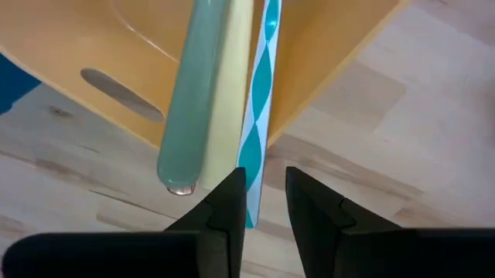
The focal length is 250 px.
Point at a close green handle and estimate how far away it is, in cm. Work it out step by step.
Location: (179, 165)
Edges: (174, 91), (211, 98)
Size in pixels = √((211 - 174)² + (98 - 91)²) = 38 px
Physical size ≈ 1.6 cm
Depth = focal length × physical size / size in pixels = 250 × 1.6 / 38 = 10.5 cm
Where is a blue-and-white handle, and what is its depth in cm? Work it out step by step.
Location: (250, 161)
Edges: (245, 112), (269, 114)
Size in pixels = √((269 - 245)² + (114 - 112)²) = 24 px
Physical size ≈ 1.1 cm
Depth = focal length × physical size / size in pixels = 250 × 1.1 / 24 = 11.5 cm
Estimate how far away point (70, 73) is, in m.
0.122
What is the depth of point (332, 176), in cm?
23.1
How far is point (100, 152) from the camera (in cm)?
23.4
